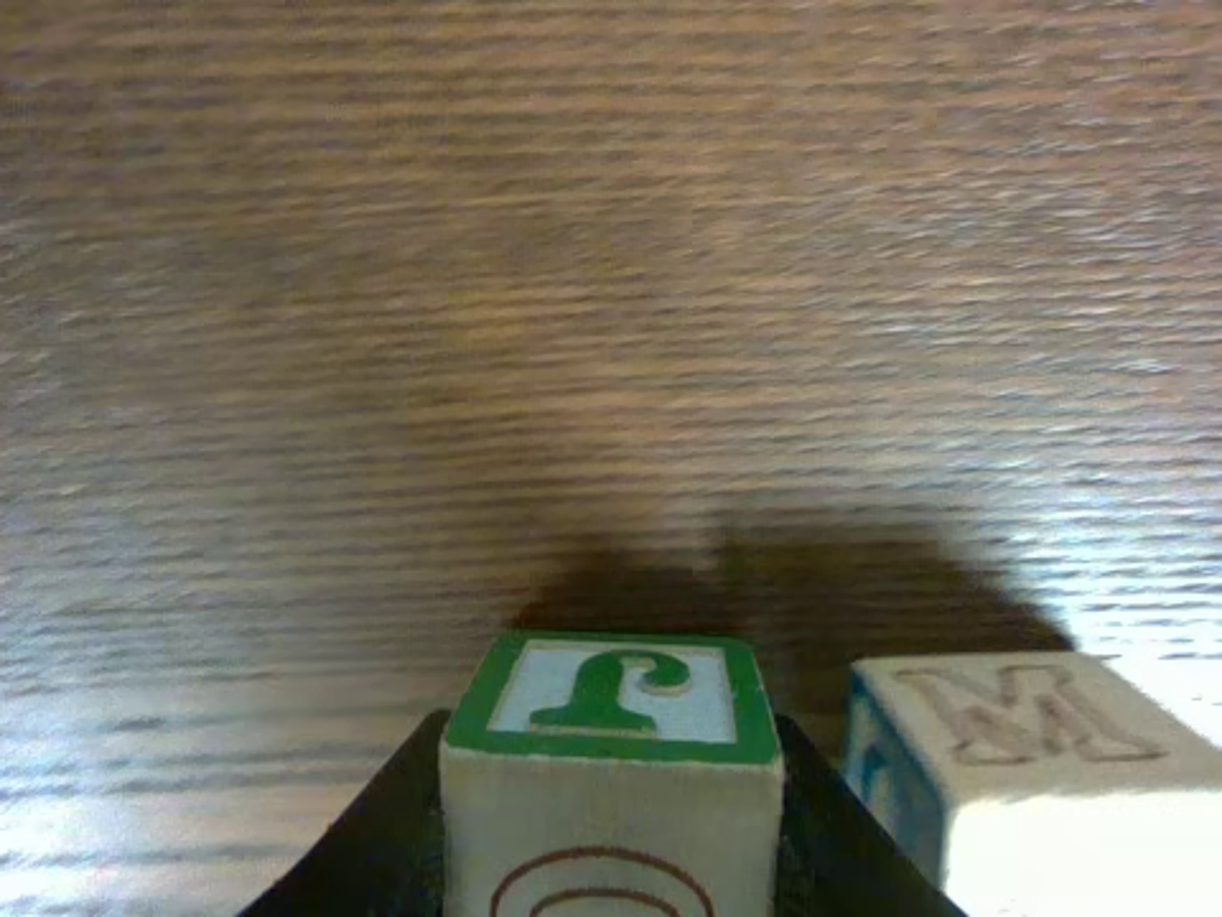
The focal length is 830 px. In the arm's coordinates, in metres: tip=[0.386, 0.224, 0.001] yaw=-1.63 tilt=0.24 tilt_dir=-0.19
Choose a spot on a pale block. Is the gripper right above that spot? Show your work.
Pale block: pixel (607, 747)
Spot straight below the gripper: (601, 758)
Gap right in the image ≈ 0.000 m
Gap up in the image ≈ 0.012 m
Image right, in the arm's axes = (cos(yaw), sin(yaw)) = (cos(-1.63), sin(-1.63)) = (-0.059, -0.998)
Image up, in the arm's axes = (-sin(yaw), cos(yaw)) = (0.998, -0.059)
Move = gap right × image right + gap up × image up = 0.000 × (-0.059, -0.998) + 0.012 × (0.998, -0.059) = (0.012, -0.001) m
Target = tip + move = (0.386, 0.224) + (0.012, -0.001) = (0.398, 0.223) m
Length of the move = √(0.012² + (-0.001)²) = 0.012 m
Lined up (within 0.02 m)? 0.012 < 0.02, so yes
